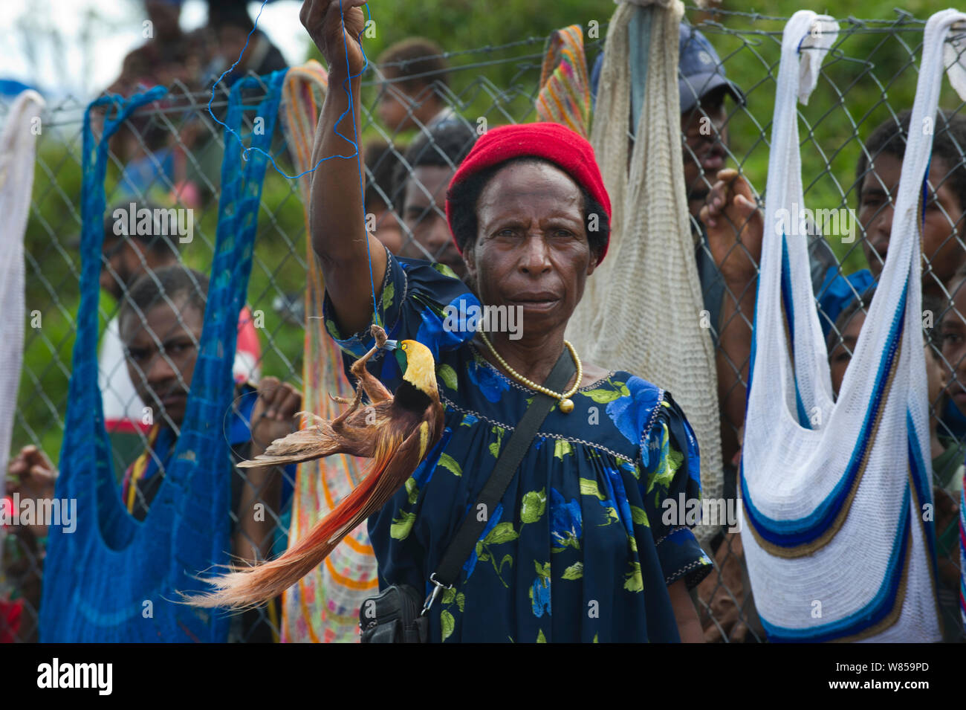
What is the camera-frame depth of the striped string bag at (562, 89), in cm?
262.3
